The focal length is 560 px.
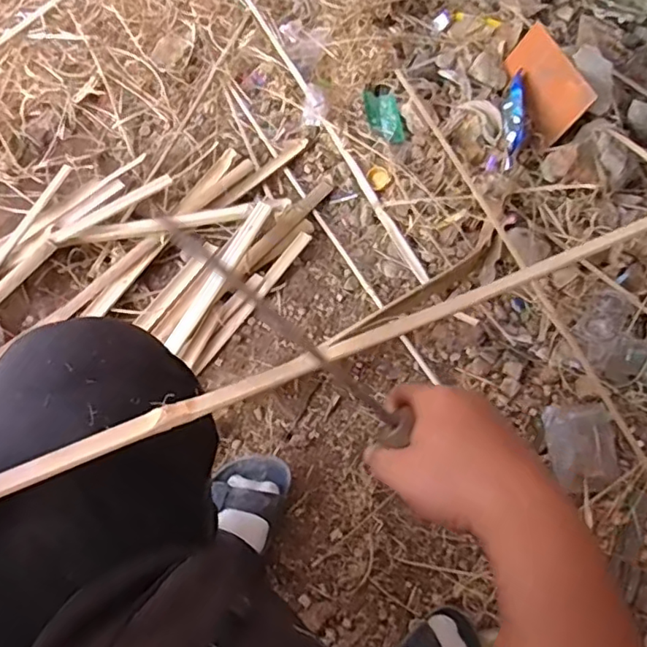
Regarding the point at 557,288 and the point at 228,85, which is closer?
the point at 557,288

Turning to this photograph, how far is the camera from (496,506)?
308mm

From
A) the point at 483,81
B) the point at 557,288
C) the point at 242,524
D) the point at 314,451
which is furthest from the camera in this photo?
the point at 483,81

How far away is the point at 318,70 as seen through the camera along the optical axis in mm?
1040

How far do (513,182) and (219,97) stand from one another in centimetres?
55.5

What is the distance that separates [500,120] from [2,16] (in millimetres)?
972

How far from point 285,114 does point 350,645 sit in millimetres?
860

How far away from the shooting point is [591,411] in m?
0.794

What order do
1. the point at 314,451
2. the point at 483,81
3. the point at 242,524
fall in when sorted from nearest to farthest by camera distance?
the point at 242,524, the point at 314,451, the point at 483,81

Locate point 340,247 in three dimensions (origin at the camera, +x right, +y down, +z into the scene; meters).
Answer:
(0.029, -0.127, 0.952)

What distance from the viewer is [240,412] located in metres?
0.816

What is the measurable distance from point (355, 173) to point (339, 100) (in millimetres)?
145

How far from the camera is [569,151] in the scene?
914 millimetres

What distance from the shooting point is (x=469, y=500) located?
1.052 ft

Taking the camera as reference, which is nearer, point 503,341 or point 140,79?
point 503,341

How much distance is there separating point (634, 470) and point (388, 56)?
0.797 meters

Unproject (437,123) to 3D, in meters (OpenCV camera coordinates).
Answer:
(0.197, -0.344, 0.974)

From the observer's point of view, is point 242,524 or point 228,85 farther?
point 228,85

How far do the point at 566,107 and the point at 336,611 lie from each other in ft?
2.808

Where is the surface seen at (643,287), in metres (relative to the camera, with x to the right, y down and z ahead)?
(0.496, -0.056, 0.875)

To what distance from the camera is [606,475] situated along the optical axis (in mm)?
759

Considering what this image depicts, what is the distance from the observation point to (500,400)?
828 millimetres

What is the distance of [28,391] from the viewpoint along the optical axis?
15.34 inches
